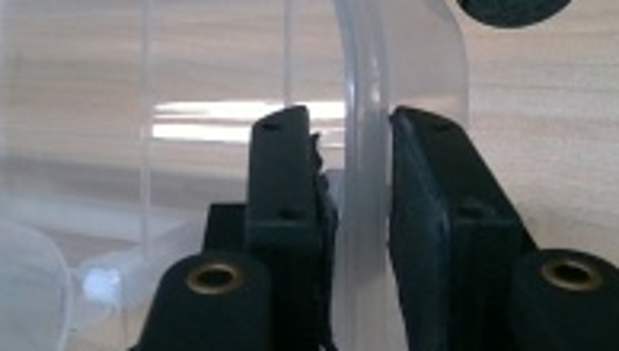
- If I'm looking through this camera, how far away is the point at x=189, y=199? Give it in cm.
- That's 25.2 centimetres.
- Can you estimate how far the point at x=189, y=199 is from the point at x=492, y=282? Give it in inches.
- roughly 7.3 inches
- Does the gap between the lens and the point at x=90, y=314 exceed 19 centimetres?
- Yes.
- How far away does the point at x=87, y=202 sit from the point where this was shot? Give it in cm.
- It's 27.2 centimetres away.
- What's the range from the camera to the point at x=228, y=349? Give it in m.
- 0.062 metres from the camera.
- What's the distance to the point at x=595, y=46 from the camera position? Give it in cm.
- Somewhere near 23.8 centimetres.
